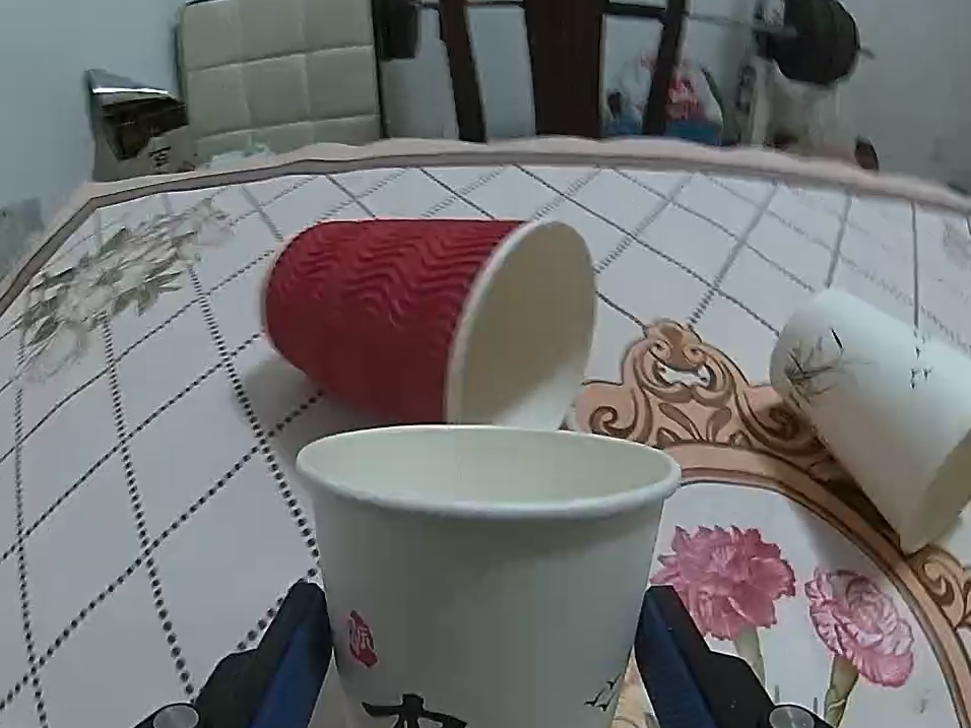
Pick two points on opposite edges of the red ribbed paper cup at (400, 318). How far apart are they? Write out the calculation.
Real size ≈ 12.7 cm
Opposite edges: (262, 314), (593, 325)
Apparent size = √((593 − 262)² + (325 − 314)²) = 331 px
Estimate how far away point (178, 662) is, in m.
0.176
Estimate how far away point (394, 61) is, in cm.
176.7
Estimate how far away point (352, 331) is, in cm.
19.7
